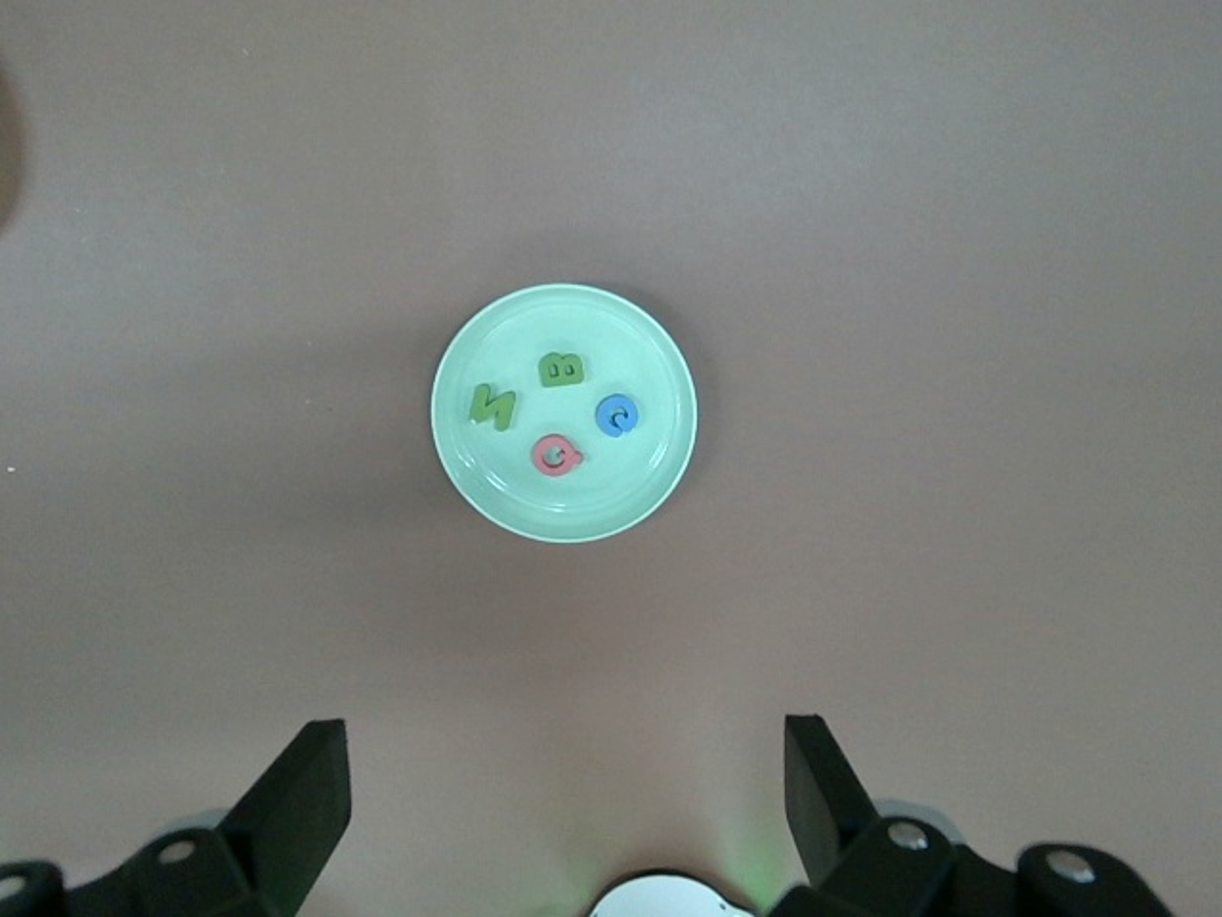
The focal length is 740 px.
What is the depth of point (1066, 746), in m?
0.664
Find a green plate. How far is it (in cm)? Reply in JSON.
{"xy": [562, 386], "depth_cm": 56.6}
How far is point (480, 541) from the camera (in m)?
0.609
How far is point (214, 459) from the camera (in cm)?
58.9
